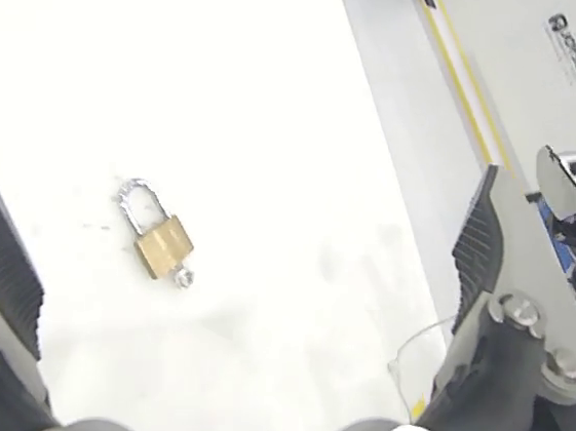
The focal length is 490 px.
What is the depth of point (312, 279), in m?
0.514
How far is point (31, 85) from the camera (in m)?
0.358
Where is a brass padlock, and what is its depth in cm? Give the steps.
Pixel: (163, 245)
Edges: (129, 181), (186, 287)
Size in pixels = sqrt((186 - 129)^2 + (287 - 181)^2) = 120 px
Actual size: about 9.6 cm
Depth = focal length * actual size / size in pixels = 490 * 9.6 / 120 = 39.2 cm
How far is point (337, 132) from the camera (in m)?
0.630
